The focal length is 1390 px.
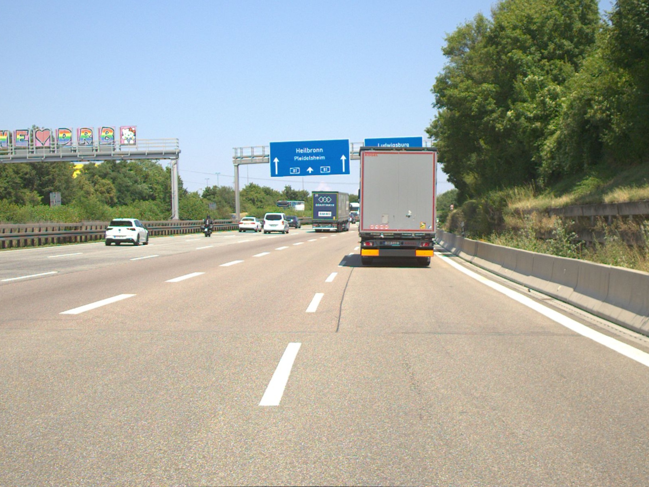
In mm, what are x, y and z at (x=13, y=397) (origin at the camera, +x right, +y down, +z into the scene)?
(-2750, 1353, 12253)

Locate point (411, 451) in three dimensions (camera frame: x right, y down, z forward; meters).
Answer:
(0.59, 1.41, 9.48)

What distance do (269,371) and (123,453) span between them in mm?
5254

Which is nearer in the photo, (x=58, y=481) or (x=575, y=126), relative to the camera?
(x=58, y=481)

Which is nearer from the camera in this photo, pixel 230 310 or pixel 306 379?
pixel 306 379

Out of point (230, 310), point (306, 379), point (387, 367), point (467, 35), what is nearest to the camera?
point (306, 379)

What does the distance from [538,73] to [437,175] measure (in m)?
13.6

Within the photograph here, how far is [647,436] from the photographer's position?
10.3 meters

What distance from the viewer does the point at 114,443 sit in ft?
31.7

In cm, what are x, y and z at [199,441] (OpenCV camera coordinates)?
(-88, 139, 981)

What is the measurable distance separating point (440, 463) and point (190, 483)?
1.73 metres

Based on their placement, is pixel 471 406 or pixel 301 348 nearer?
pixel 471 406

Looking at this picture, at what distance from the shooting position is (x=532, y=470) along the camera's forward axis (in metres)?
8.80

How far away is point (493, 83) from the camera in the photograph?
2362 inches

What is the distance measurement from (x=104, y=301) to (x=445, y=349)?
10.4 metres

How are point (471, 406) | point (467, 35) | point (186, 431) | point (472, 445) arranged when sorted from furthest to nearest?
1. point (467, 35)
2. point (471, 406)
3. point (186, 431)
4. point (472, 445)

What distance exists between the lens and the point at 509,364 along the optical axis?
15.4 metres

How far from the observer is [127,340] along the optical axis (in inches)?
705

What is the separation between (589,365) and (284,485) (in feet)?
25.5

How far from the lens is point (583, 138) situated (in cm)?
4527

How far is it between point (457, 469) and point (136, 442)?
2337 millimetres

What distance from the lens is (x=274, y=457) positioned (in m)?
9.17

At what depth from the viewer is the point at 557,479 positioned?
8509 millimetres
